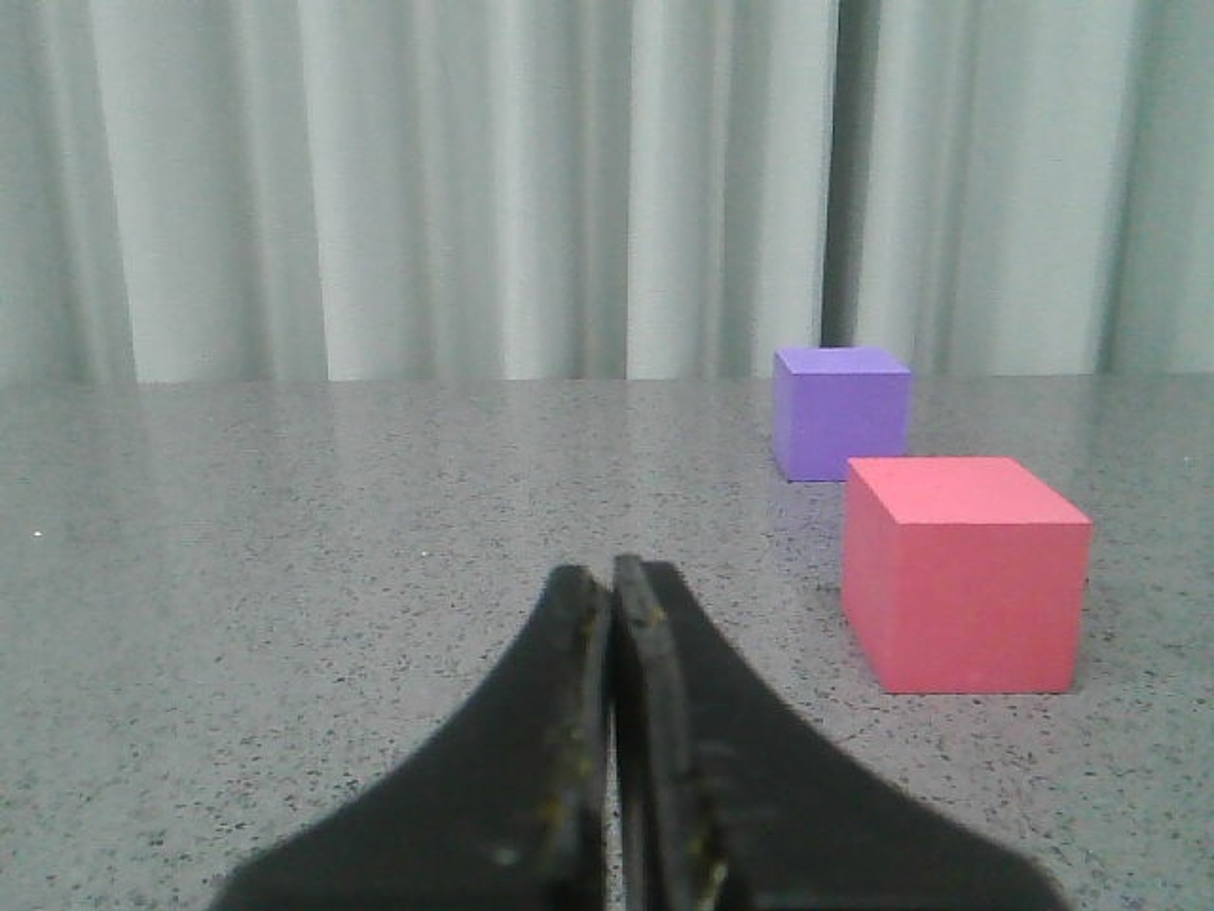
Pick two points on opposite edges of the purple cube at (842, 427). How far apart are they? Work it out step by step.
Actual size ≈ 7.5 cm
Endpoints: (842, 348), (842, 481)
Apparent size = 481 - 348 = 133 px
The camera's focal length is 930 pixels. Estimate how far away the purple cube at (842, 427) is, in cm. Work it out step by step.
Depth = focal length × actual size / apparent size = 930 × 7.5 / 133 = 52.4 cm
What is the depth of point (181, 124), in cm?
68.4
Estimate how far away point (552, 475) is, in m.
0.511
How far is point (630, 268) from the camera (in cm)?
71.2
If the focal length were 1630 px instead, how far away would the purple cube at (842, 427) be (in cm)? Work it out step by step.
Depth = focal length × actual size / apparent size = 1630 × 7.5 / 133 = 91.9 cm
